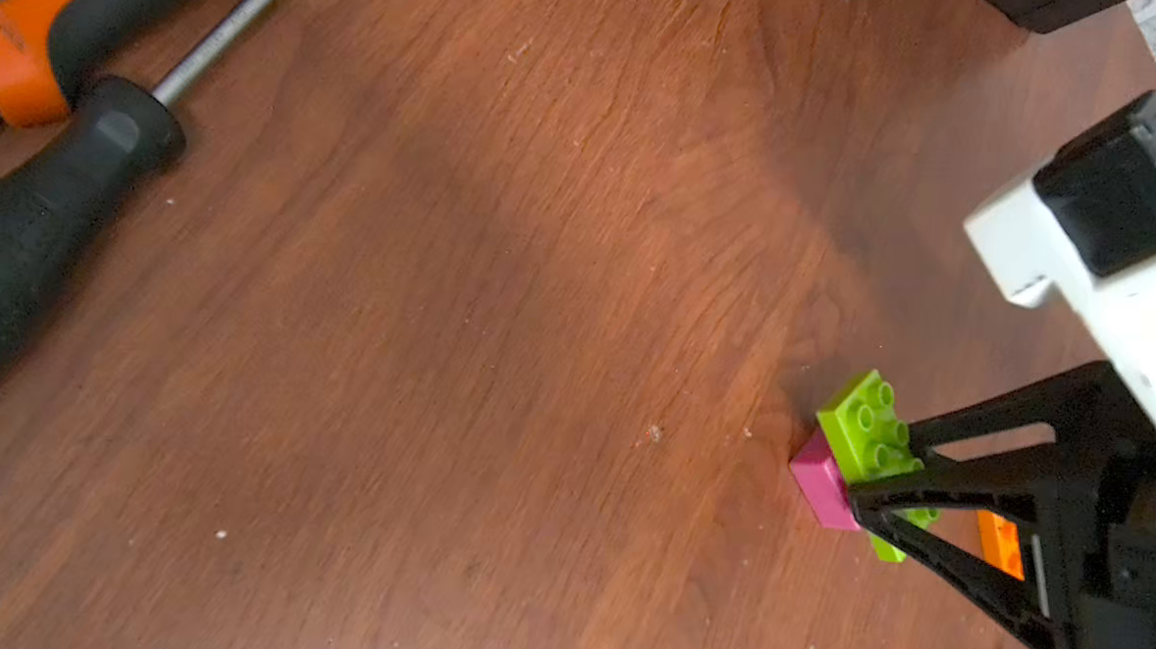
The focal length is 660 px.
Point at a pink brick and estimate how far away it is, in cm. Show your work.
Position in the image: (817, 476)
Edge pixels: (804, 446), (840, 529)
Size in the image = sqrt((840 - 804)**2 + (529 - 446)**2) = 90 px
Physical size ~ 3.7 cm
Distance = focal length * physical size / size in the image = 660 * 3.7 / 90 = 27.1 cm
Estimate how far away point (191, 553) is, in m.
0.16
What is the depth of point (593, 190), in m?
0.23
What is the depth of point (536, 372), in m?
0.21
